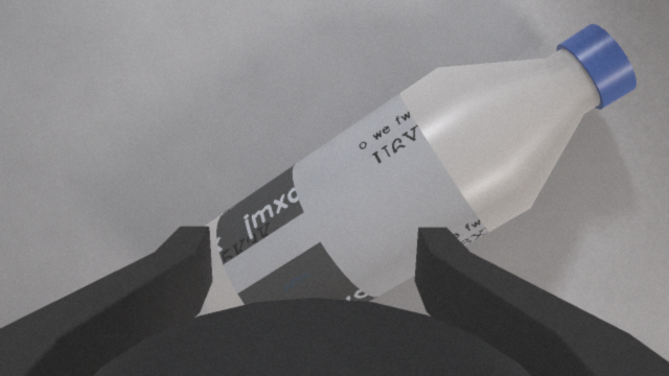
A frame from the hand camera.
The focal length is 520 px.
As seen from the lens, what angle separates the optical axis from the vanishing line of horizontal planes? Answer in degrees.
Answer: 77
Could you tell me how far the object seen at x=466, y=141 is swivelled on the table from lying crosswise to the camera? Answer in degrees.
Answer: 34
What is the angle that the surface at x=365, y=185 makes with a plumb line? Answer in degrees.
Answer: 71
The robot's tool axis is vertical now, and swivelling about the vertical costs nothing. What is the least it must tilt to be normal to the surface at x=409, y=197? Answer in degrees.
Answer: 2
